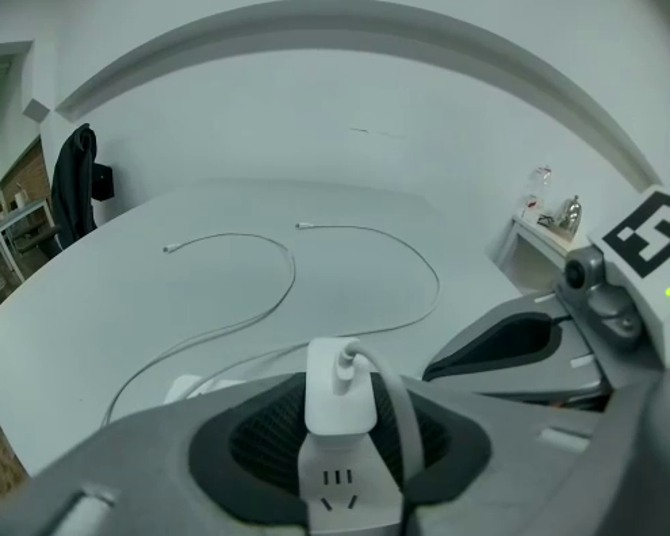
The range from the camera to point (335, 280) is 27.9 cm.
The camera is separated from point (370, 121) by 76.7 cm.
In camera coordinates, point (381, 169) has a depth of 87.1 cm.
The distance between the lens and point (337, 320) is 21.9 cm.
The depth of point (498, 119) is 65.7 cm.
